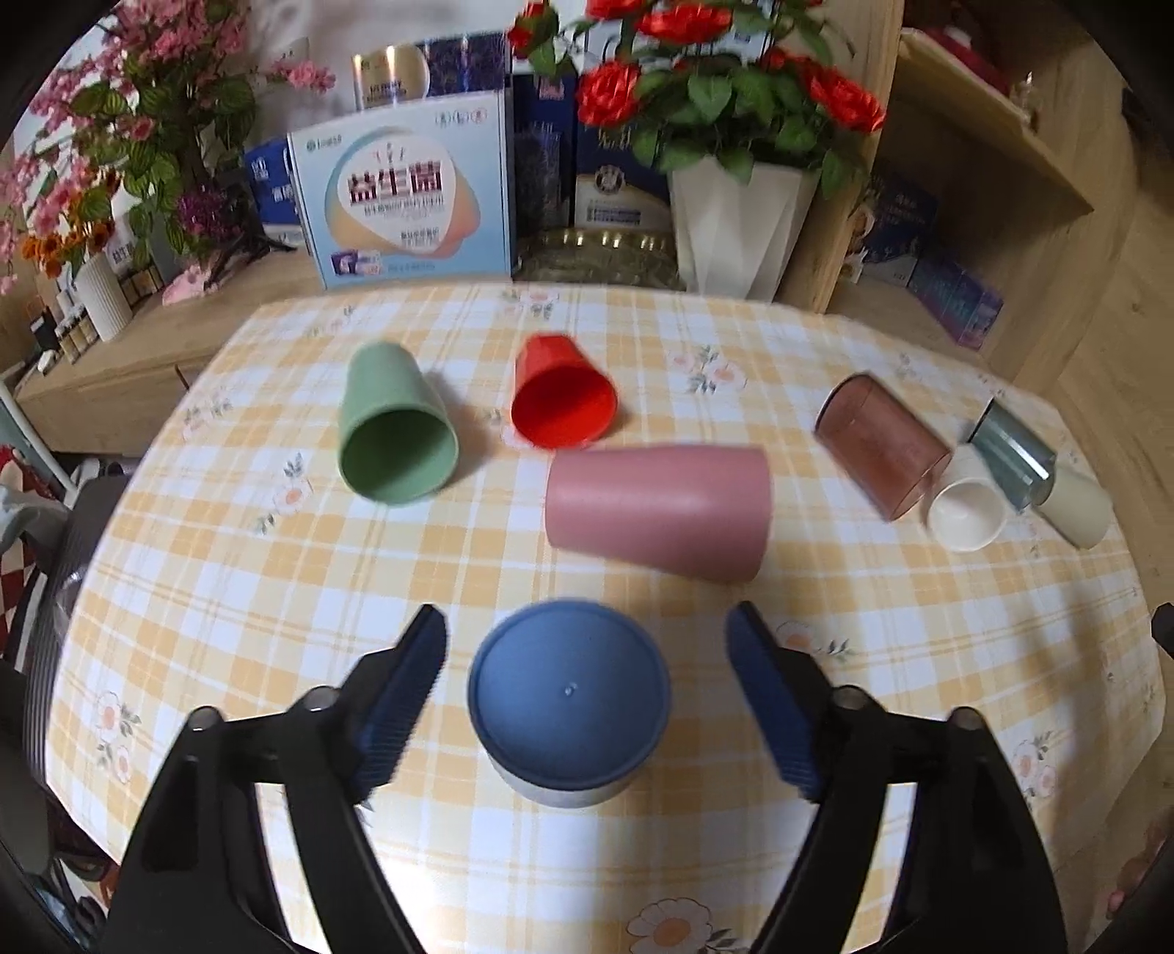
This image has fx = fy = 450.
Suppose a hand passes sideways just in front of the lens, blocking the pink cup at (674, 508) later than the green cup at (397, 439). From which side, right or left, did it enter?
left
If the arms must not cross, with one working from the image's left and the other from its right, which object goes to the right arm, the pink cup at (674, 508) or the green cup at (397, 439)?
the pink cup
